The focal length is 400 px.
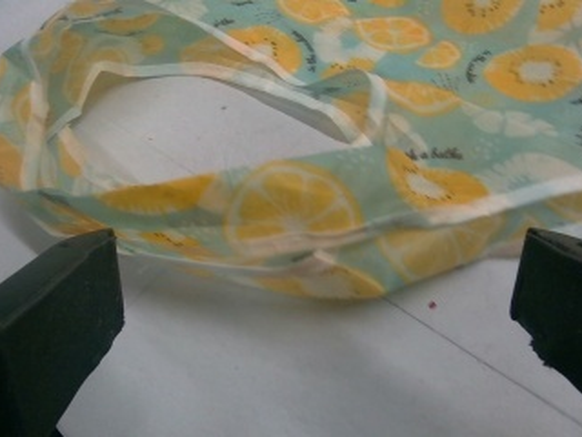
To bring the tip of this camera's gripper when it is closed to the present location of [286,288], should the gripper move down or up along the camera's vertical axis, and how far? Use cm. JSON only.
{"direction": "down", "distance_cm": 1.8}

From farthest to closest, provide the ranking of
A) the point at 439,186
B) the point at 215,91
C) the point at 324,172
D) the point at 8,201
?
the point at 215,91
the point at 8,201
the point at 439,186
the point at 324,172

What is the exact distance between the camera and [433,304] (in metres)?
0.154

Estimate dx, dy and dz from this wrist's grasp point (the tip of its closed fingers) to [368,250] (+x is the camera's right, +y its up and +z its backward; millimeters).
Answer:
(22, -5, -29)

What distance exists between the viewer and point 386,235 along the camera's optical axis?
0.467ft

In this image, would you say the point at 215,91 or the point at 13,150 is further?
the point at 215,91

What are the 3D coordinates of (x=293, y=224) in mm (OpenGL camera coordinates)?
(1, -2, -139)

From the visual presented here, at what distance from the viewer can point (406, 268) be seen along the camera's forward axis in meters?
0.145

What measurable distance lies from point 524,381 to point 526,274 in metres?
0.070

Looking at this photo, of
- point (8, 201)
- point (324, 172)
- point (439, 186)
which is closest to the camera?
point (324, 172)

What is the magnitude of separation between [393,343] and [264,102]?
14.2 centimetres

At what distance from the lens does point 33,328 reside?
0.060m

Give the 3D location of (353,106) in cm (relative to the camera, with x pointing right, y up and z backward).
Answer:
(3.1, 5.6, -19.9)

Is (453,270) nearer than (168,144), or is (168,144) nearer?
(453,270)

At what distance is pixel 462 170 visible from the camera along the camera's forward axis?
0.554 feet

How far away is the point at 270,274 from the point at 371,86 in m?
0.112

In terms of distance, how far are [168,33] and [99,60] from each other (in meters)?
0.043

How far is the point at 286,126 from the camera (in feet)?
0.685

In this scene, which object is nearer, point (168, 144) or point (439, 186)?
point (439, 186)

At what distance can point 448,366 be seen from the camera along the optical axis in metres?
0.140

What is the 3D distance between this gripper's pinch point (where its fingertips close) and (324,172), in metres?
0.036

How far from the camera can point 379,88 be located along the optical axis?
19.3cm

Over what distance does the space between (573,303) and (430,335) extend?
7.6cm

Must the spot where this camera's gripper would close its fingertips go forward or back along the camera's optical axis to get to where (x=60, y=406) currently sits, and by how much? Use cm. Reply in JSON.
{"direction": "back", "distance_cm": 4.6}

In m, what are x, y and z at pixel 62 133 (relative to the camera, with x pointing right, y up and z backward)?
(-0.119, 0.044, -0.201)

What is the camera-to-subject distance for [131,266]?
169 mm

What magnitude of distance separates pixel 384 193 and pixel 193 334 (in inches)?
3.53
